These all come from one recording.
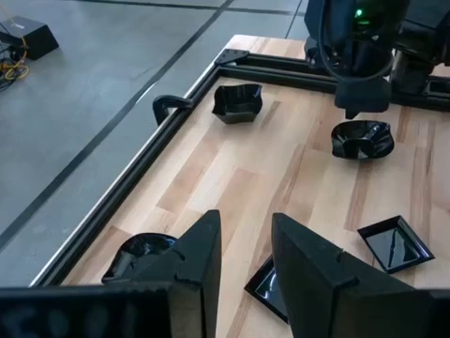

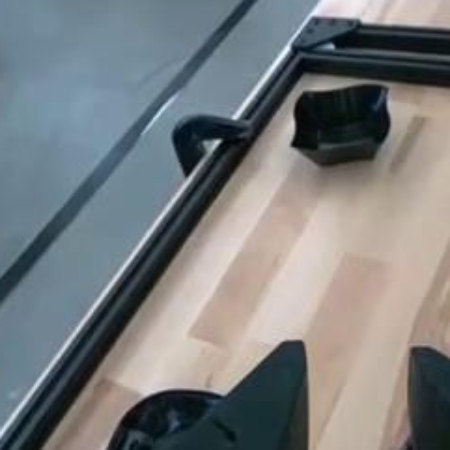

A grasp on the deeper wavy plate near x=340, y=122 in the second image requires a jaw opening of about 3.4 inches.
